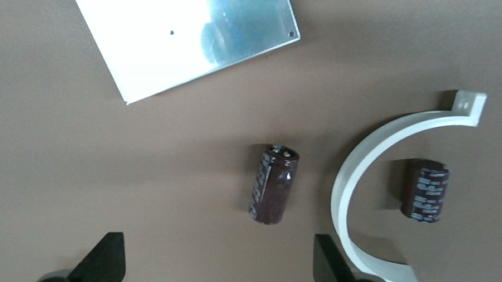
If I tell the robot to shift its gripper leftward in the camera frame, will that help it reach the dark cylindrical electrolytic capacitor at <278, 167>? no
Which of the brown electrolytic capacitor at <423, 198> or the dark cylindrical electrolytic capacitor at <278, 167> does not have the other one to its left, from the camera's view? the dark cylindrical electrolytic capacitor
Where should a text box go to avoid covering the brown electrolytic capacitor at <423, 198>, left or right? left
